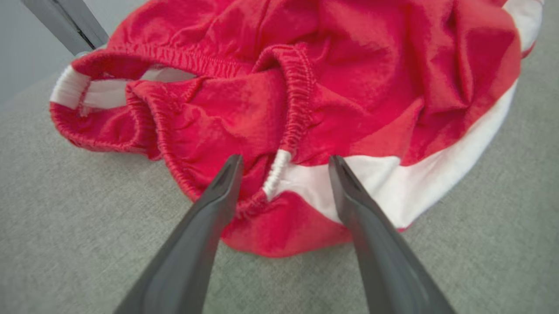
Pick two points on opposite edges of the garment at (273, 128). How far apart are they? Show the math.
Physical size ≈ 21.3 cm
Edges: (57, 128), (498, 128)
Size in pixels = 498 - 57 = 441 px
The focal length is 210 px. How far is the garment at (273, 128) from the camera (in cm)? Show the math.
Distance from the camera = focal length * physical size / size in pixels = 210 * 21.3 / 441 = 10.1 cm
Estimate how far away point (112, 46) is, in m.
0.111
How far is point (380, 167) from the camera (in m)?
0.100
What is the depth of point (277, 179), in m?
0.096
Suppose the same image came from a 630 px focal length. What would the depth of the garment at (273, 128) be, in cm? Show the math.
Distance from the camera = focal length * physical size / size in pixels = 630 * 21.3 / 441 = 30.4 cm
